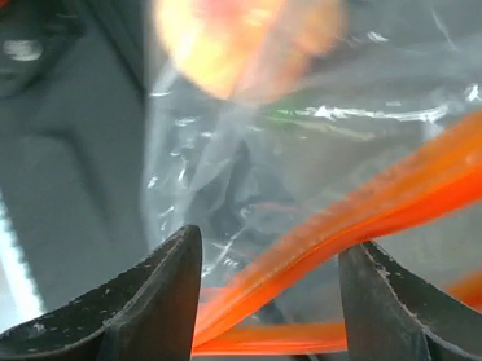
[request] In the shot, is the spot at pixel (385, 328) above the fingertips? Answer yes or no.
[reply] No.
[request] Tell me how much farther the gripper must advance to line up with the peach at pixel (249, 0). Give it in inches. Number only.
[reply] 4.5
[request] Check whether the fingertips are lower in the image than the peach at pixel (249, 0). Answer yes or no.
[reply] Yes.
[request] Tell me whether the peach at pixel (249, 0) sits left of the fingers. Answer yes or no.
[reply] Yes.
